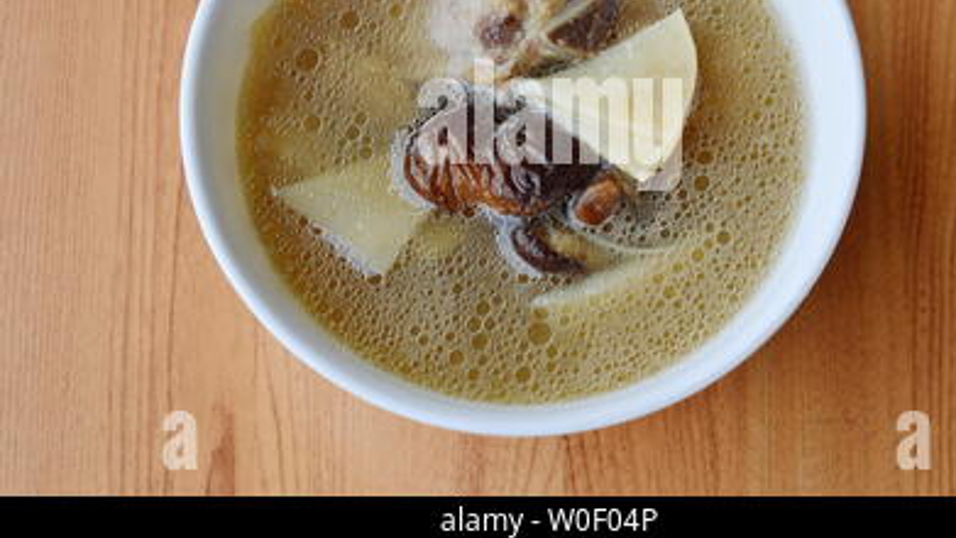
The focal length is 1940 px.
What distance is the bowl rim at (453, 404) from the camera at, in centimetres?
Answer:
about 46.7cm
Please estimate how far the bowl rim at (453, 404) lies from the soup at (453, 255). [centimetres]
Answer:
about 3.8cm
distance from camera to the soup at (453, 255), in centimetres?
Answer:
about 48.0cm
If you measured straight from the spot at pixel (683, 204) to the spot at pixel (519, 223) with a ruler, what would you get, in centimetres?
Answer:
about 4.1cm
